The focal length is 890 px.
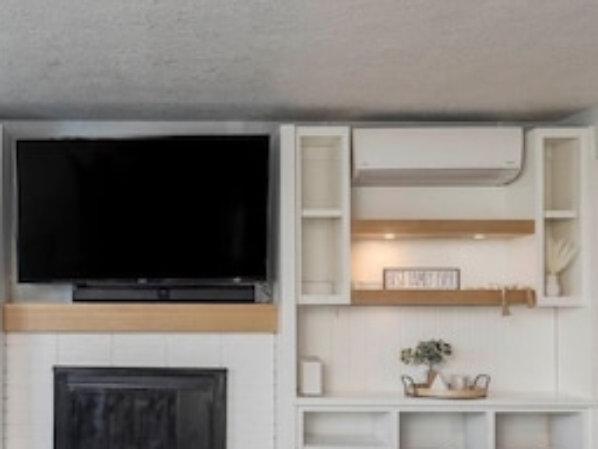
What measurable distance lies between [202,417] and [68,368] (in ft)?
2.50

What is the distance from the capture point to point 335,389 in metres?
5.11

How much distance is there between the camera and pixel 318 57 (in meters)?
3.84

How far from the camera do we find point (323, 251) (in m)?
5.07

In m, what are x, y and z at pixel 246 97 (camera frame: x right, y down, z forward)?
(-0.27, -0.63, 4.52)

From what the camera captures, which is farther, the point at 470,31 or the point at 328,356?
the point at 328,356

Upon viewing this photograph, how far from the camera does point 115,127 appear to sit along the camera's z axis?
199 inches

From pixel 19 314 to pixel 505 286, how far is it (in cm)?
270

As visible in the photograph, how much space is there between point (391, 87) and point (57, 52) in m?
1.64

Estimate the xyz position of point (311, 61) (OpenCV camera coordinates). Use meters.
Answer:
(0.04, -0.69, 3.91)

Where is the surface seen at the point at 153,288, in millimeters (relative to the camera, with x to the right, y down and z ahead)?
(-799, 351, 4785)

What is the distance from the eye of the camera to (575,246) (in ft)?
16.9

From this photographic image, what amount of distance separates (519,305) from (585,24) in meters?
1.92

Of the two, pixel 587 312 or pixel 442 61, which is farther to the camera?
pixel 587 312

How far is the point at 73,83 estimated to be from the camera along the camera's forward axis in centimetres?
413

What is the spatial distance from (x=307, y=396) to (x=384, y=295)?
0.70 metres

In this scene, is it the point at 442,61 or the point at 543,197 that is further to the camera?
the point at 543,197

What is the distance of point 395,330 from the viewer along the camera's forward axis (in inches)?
206

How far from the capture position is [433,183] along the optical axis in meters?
5.26

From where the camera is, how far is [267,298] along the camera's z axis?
511 cm

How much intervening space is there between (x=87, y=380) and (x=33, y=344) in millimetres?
372
